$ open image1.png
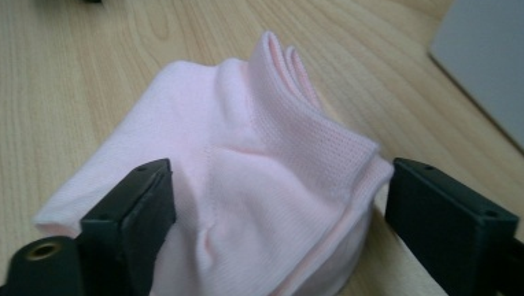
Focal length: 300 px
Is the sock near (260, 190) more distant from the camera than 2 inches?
Yes.

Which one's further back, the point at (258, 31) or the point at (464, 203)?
The point at (258, 31).

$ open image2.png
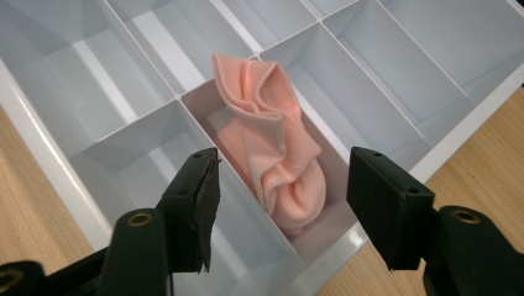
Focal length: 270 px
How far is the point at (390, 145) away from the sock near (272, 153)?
About 4.5 inches.

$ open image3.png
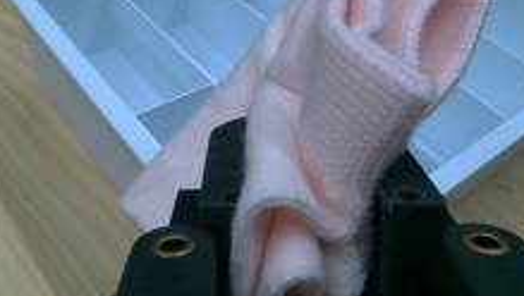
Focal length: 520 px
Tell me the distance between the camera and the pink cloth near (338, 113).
About 3.0 inches.

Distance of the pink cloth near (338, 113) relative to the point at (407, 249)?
About 0.9 inches.

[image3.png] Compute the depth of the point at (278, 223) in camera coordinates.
About 3.1 inches.

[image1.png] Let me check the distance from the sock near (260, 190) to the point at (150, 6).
About 5.3 inches.

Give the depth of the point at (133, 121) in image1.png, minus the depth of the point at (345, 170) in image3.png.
1.1 inches.

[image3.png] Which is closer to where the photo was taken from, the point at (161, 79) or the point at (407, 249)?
The point at (407, 249).

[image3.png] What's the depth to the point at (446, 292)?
About 2.7 inches.

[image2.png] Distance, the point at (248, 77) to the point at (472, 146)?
About 9.1 inches.

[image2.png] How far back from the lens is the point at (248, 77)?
About 6.2 inches.

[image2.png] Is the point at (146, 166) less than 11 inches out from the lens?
Yes.

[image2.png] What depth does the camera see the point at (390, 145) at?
About 8.2 inches.

